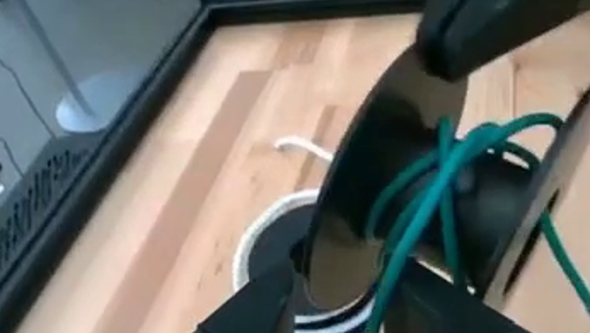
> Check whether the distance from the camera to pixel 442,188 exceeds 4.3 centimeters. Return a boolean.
True
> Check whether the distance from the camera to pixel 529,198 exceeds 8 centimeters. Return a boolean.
True
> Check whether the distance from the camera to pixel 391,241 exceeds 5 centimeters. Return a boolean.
True
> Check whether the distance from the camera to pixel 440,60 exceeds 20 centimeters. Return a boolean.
False
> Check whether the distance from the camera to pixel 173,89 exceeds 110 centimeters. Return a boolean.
False
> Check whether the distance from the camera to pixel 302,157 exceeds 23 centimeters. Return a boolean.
True
